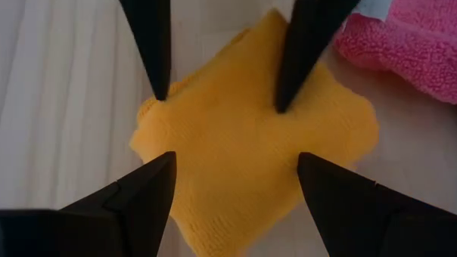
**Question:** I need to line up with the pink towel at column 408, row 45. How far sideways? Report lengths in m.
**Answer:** right 0.089

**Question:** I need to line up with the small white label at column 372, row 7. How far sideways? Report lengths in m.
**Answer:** right 0.076

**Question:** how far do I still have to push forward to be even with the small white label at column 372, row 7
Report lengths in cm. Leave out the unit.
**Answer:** 5.6

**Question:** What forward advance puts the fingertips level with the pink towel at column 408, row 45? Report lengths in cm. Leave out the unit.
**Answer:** 3.8

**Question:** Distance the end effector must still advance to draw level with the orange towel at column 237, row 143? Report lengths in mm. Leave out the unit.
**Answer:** 8

